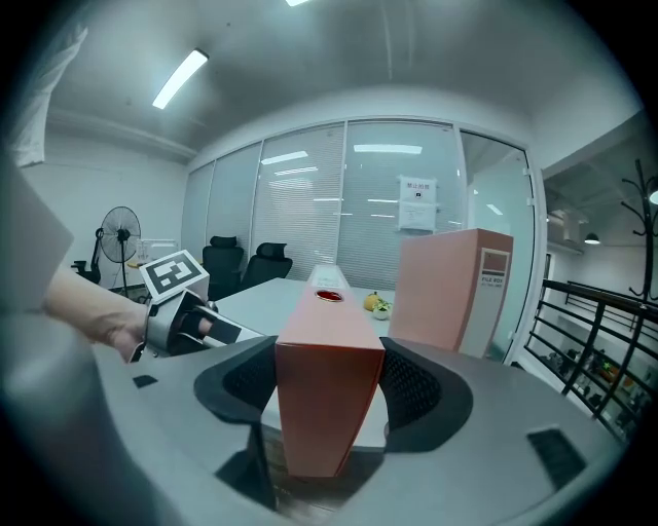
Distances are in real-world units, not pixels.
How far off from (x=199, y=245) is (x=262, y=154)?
6.119ft

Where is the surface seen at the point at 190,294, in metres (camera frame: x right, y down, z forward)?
(-0.134, 0.031, 0.123)

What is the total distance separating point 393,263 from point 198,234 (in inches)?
120.35

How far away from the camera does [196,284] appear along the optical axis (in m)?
0.14

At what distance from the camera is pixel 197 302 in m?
0.13

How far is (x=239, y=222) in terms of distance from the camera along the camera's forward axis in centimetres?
189.2

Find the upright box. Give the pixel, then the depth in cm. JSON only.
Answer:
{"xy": [451, 288], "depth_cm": 14.9}

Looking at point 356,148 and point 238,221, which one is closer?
point 356,148

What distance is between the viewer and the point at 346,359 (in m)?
0.07

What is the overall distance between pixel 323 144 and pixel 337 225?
0.93 m

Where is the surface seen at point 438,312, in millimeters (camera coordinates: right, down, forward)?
(144, 64, 169)

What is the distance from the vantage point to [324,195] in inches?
58.00

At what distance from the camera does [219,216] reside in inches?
80.29

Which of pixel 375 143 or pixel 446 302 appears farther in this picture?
pixel 375 143

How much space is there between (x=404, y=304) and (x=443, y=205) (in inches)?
52.82

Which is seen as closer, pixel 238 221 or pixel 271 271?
pixel 271 271

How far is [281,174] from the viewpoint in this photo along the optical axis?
1624 millimetres

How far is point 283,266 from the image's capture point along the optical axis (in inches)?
53.57
